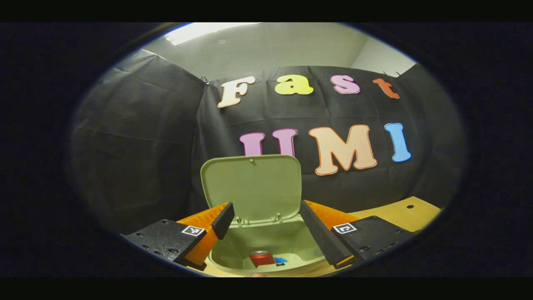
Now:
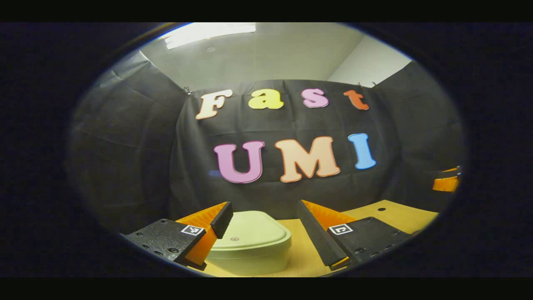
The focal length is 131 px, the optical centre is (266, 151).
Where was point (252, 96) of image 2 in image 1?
[278, 82]
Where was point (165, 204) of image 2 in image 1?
[185, 200]
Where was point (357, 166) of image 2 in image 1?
[394, 158]
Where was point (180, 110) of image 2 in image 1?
[199, 99]
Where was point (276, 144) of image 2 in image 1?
[310, 132]
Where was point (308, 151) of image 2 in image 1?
[345, 141]
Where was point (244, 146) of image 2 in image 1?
[274, 134]
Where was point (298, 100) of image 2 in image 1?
[328, 86]
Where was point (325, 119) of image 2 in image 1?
[359, 106]
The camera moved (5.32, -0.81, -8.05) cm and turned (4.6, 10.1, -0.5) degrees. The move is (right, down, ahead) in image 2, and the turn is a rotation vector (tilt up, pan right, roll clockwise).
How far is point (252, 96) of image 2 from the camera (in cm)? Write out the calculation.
Match in image 1: (278, 82)
Lens distortion: too large to triangulate
Estimated depth ≈ 92.0 cm
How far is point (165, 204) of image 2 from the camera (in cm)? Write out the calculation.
Match in image 1: (185, 200)
Lens distortion: too large to triangulate
Estimated depth ≈ 61.8 cm
